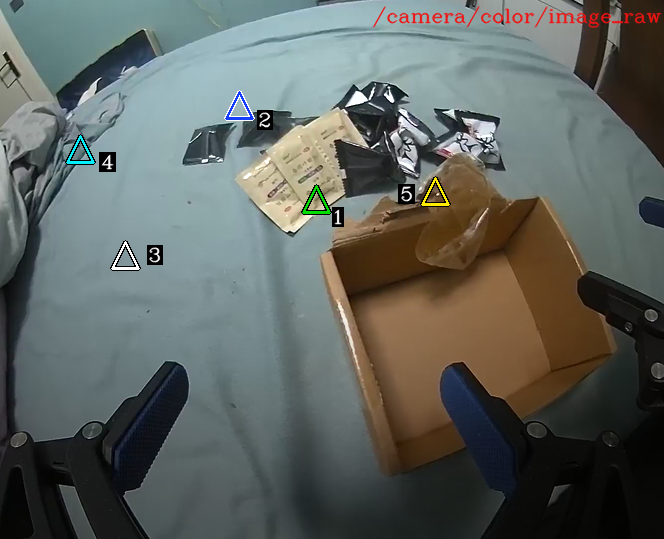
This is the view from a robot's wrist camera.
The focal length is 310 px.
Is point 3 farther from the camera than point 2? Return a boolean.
False
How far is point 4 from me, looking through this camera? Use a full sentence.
Point 4 sits 42.4 centimeters from the camera.
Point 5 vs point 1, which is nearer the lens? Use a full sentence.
Of point 1 and point 5, the one nearer the lens is point 5.
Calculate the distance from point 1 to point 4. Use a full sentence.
In the real scene, point 1 and point 4 are separated by 53.3 centimeters, point to point.
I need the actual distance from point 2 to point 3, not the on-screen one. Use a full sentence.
The straight-line distance between point 2 and point 3 is 27.6 centimeters.
